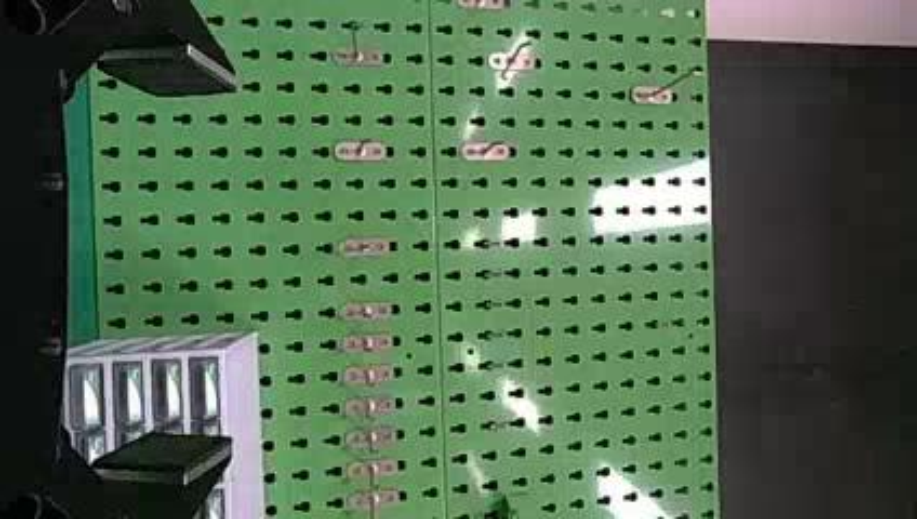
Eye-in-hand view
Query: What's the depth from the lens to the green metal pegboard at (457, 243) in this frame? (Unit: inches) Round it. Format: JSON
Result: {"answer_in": 30}
